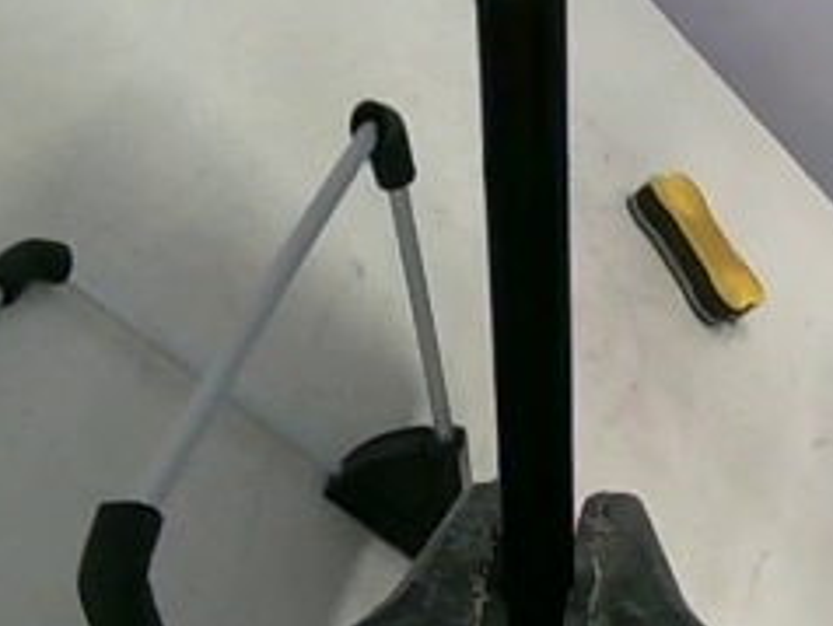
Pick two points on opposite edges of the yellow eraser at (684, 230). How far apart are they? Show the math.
True size ≈ 7.4 cm
Endpoints: (651, 179), (741, 317)
Size in pixels = √((741 - 651)² + (317 - 179)²) = 165 px
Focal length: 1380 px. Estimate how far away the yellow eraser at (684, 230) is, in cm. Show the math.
Depth = focal length × true size / size in pixels = 1380 × 7.4 / 165 = 61.9 cm
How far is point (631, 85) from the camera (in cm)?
70.5
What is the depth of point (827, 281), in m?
0.745
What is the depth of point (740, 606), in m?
0.506
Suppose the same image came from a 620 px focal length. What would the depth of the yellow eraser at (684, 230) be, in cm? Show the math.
Depth = focal length × true size / size in pixels = 620 × 7.4 / 165 = 27.8 cm
